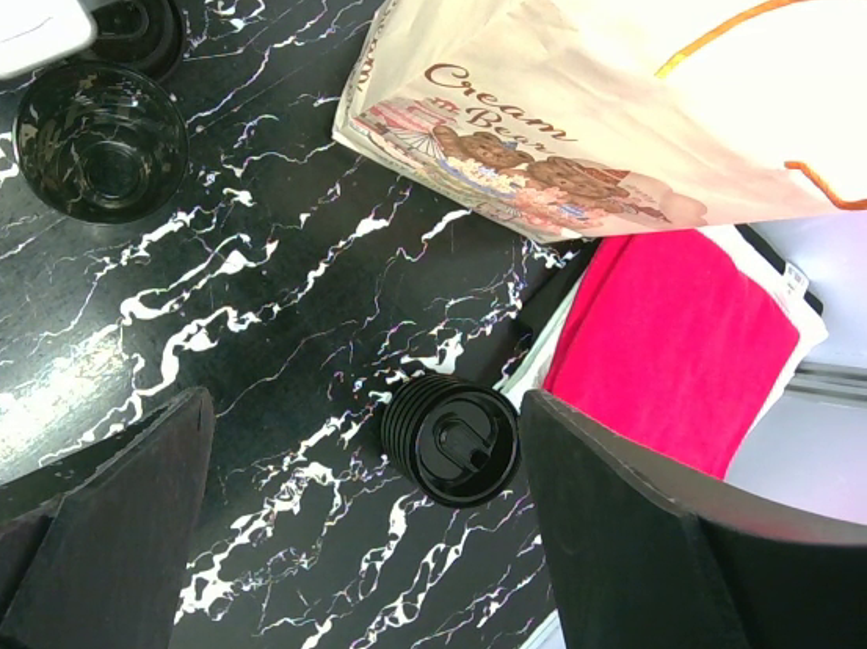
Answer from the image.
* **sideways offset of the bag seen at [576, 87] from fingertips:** 9.3 centimetres right
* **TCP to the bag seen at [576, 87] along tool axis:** 17.0 centimetres
